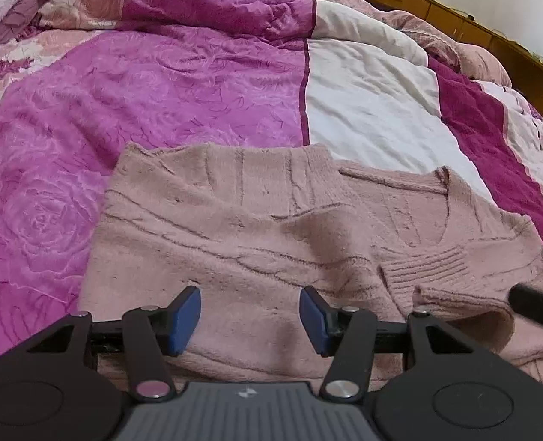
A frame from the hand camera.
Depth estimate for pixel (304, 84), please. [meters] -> 0.461 m
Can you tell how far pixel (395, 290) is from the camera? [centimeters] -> 19.8 cm
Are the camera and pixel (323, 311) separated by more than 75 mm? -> yes
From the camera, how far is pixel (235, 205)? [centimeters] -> 23.6 cm
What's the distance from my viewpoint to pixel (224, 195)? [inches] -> 9.8 in
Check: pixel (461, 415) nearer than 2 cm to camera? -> no
